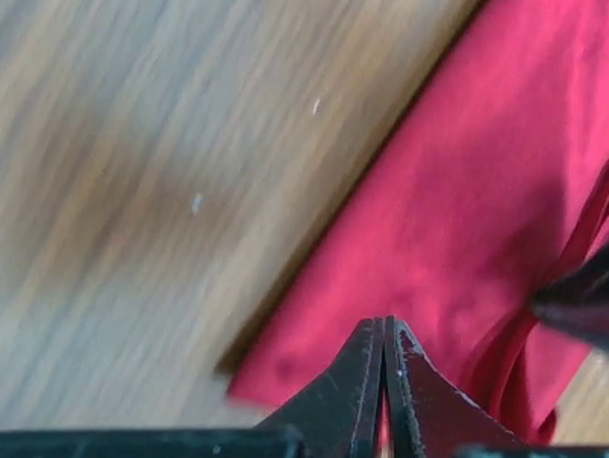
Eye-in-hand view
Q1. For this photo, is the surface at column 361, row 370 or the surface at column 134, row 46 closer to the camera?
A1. The surface at column 361, row 370

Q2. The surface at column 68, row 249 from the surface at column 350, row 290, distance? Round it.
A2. 9 cm

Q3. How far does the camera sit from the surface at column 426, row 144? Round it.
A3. 22 cm

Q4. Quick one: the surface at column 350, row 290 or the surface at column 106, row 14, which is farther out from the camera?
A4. The surface at column 350, row 290

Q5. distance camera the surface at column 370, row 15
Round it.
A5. 19 cm

